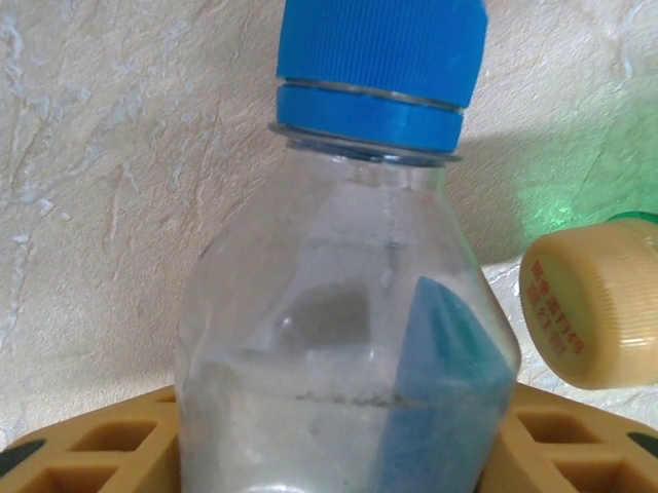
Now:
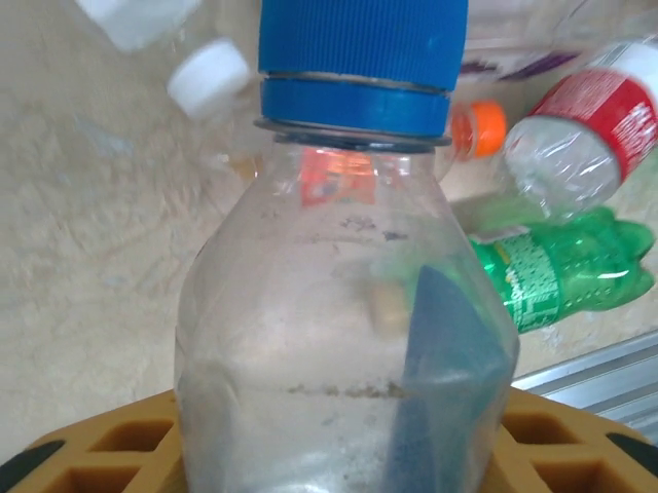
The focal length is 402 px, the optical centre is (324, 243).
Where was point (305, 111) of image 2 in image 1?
moved
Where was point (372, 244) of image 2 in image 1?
moved
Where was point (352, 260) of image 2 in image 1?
moved
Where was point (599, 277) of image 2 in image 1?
out of view
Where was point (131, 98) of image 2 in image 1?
out of view
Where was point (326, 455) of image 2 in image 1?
moved
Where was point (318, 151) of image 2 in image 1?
moved
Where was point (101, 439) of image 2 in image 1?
on the gripper
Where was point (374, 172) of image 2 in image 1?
moved
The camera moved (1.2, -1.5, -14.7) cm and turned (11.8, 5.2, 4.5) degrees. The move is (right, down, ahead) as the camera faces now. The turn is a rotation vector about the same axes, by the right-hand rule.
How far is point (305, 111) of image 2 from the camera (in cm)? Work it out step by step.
Same point in image 1: it moved, so can't triangulate
Depth by eye ~ 7.0 cm
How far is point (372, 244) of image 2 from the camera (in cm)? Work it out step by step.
Same point in image 1: it moved, so can't triangulate
Depth by eye ~ 6.8 cm
